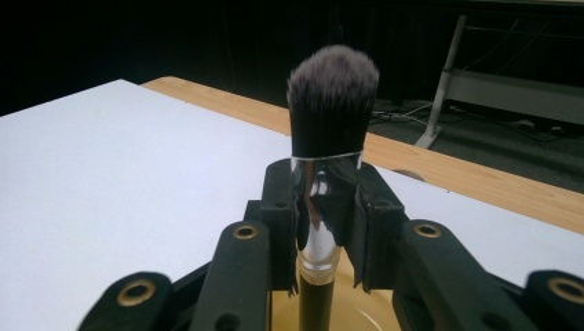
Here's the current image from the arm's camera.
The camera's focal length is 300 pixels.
How far is the makeup brush at (332, 109) from where the picture was taken? Answer: 0.074 metres
Guess how far the surface at (232, 72) is from the lens. Answer: 1.519 metres
Would you say the surface at (131, 75) lies more than 0.5 metres from where the camera is? Write 1 for yes and 0 for no. Answer: 1
The surface at (189, 247) is how far from the camera? Answer: 0.250 metres
